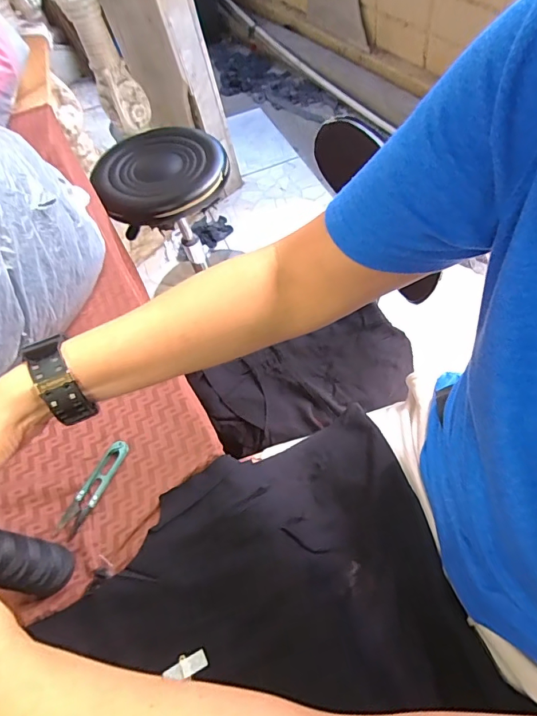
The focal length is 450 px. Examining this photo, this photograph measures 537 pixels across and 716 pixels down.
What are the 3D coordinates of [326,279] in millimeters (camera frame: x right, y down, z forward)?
(45, -61, 332)

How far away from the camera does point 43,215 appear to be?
54.6 cm

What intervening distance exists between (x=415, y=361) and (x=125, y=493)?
18.05 inches

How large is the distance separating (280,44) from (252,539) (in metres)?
2.265

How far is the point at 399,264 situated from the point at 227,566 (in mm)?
315

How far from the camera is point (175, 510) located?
466 millimetres

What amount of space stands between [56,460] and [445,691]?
0.447 m

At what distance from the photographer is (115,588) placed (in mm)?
433

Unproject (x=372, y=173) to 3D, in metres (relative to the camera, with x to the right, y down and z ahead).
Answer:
(0.067, -0.118, 0.272)

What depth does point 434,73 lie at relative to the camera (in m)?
1.697

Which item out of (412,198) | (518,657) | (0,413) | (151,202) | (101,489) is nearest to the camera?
(412,198)

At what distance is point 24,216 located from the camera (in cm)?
52.3

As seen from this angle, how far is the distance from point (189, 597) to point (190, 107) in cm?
137.2

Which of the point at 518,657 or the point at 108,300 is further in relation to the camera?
the point at 108,300

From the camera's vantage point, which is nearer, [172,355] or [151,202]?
[172,355]

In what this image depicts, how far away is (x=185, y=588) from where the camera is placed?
42.8 cm

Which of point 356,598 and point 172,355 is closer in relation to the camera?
point 172,355

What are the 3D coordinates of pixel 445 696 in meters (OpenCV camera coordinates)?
(0.162, 0.303, 0.410)

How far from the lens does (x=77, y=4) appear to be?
1103 mm

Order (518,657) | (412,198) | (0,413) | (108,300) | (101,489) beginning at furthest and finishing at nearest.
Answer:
(108,300) > (101,489) > (518,657) > (0,413) > (412,198)

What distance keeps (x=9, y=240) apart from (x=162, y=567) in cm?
36.7

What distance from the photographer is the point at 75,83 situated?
2147 mm

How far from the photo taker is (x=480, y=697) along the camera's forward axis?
40.6cm
